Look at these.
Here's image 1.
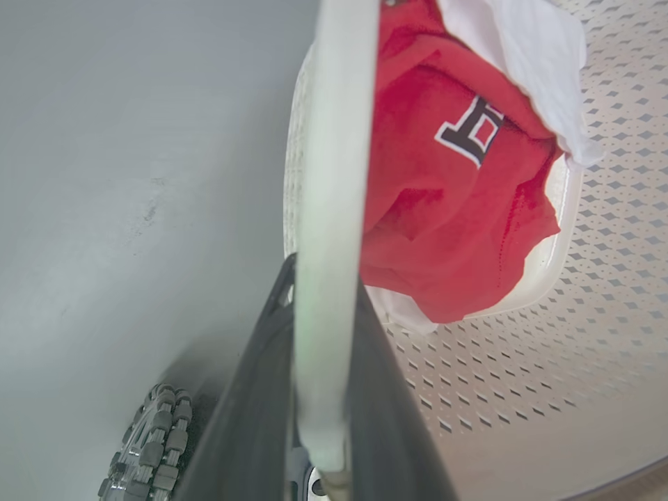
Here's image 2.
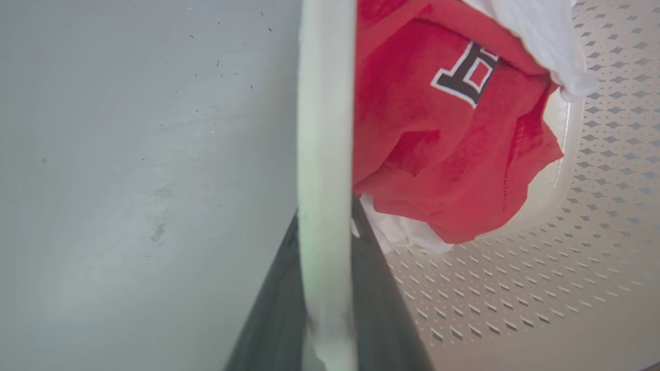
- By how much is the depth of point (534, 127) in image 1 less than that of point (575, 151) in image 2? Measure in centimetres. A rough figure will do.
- 10 cm
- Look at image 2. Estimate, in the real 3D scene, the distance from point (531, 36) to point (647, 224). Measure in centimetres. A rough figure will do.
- 22 cm
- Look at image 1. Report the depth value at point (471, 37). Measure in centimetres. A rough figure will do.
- 16 cm
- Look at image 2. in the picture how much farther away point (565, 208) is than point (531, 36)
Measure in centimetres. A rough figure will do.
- 14 cm
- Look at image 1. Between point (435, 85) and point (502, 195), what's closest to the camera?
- Point (435, 85)
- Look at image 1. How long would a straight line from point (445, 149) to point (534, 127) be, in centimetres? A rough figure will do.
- 6 cm
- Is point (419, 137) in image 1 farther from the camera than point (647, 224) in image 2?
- No
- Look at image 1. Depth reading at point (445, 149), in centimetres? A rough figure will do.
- 17 cm
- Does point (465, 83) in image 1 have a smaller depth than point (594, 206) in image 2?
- Yes
